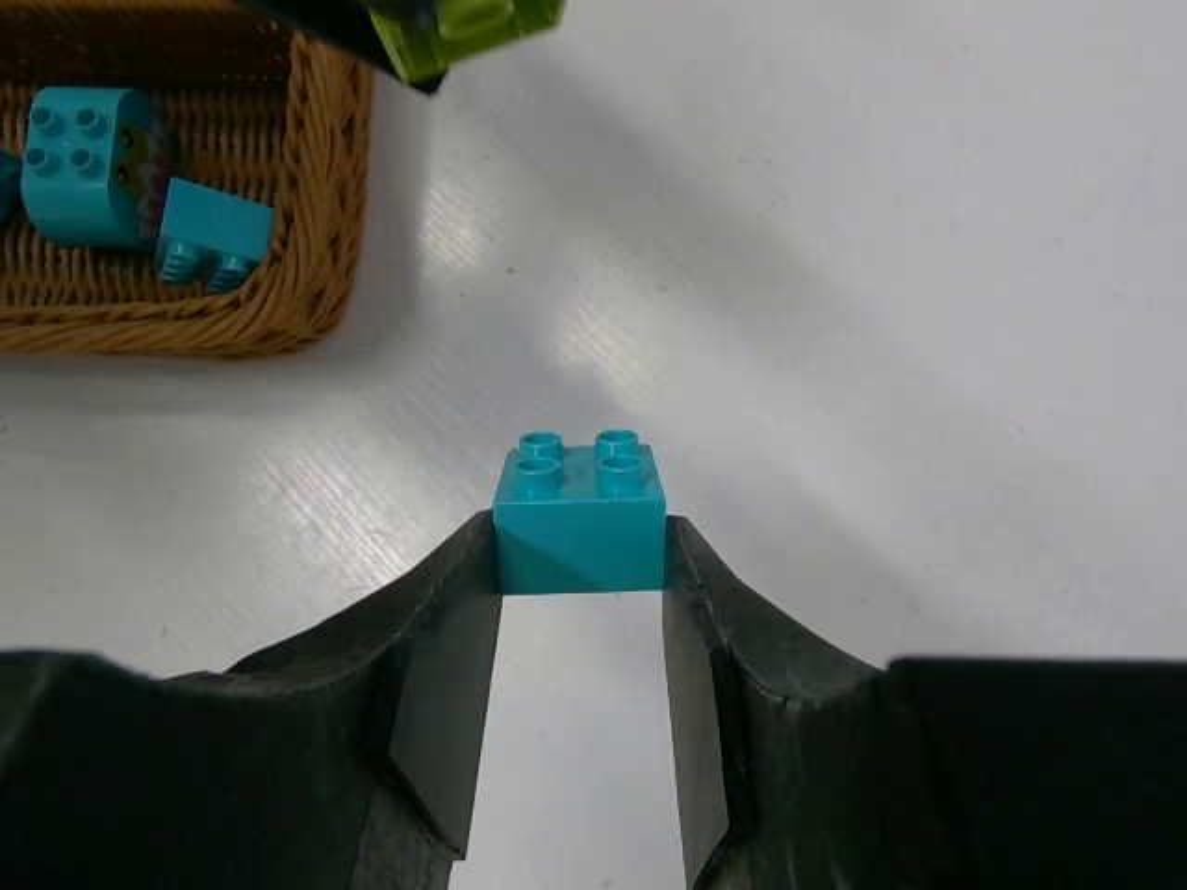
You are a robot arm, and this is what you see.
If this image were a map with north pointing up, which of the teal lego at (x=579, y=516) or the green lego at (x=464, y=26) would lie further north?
the green lego
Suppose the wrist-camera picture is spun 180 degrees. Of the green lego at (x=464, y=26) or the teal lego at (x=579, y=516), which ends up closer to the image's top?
the teal lego
